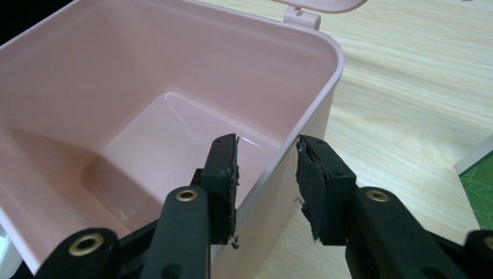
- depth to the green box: 19.1cm
